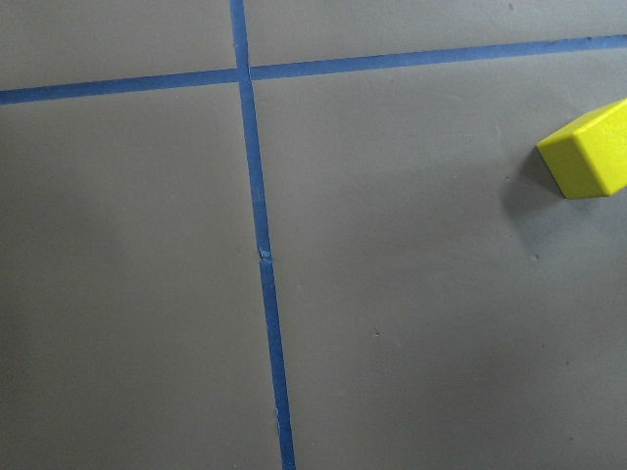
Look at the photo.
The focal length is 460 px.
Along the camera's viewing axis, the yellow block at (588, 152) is 300mm out.
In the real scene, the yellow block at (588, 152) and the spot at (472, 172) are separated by 76mm, point to point.
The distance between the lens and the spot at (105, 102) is 329mm.
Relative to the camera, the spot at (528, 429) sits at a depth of 354mm.
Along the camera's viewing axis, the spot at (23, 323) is 330mm out.
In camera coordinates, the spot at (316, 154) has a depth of 339mm.
